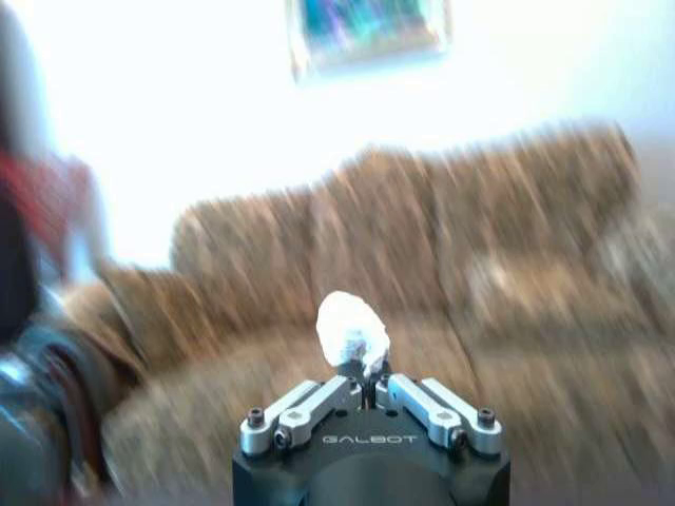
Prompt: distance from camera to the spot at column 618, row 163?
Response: 1.31 m

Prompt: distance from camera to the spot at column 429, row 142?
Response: 1.74 m

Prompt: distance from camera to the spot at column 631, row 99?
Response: 1.55 m

